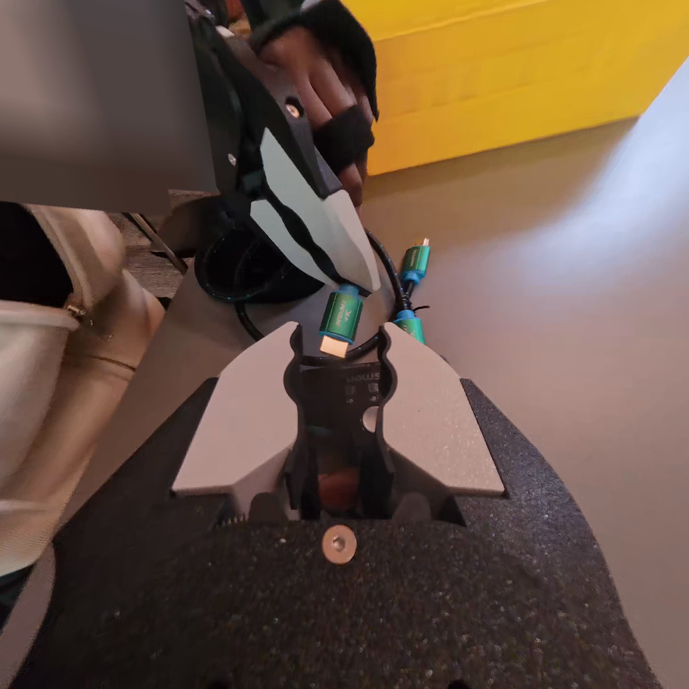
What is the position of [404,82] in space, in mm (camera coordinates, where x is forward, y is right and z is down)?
(220, 46, -199)

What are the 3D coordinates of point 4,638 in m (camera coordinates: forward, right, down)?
(0.152, -0.179, 0.155)

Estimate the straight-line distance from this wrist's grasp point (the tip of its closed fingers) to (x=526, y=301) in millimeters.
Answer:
142

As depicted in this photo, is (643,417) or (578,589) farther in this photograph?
(643,417)

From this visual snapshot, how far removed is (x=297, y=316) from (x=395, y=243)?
0.10 metres

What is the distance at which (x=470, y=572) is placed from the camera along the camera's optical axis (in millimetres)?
47

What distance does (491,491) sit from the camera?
0.06 metres

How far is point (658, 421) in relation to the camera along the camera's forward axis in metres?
0.16

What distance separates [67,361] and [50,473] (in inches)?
2.94

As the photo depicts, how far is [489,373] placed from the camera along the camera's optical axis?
0.596 ft

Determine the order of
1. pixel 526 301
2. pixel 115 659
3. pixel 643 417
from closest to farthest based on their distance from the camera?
pixel 115 659 < pixel 643 417 < pixel 526 301

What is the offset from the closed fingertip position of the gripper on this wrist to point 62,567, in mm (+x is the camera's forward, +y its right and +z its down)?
(19, -158, 135)

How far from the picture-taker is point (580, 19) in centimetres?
20.1

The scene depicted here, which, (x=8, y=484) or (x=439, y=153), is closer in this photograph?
(x=8, y=484)

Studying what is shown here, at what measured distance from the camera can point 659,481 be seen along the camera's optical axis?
14.4cm

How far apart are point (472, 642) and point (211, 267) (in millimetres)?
258

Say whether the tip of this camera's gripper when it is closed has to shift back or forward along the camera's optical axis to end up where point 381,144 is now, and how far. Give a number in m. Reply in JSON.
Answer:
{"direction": "forward", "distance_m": 0.117}

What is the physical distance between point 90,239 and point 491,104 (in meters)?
0.33

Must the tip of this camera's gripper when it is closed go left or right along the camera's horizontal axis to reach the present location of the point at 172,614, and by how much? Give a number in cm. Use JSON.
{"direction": "left", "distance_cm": 2.3}

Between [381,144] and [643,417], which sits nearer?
[643,417]

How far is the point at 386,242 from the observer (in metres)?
0.25

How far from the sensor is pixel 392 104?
0.23 metres

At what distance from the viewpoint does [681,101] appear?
27.7 centimetres

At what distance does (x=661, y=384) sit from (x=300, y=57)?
0.26m

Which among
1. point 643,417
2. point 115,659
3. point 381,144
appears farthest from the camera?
point 381,144

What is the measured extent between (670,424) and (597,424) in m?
0.04

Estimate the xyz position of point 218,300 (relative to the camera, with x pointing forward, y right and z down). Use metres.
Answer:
(0.242, -0.106, -0.037)
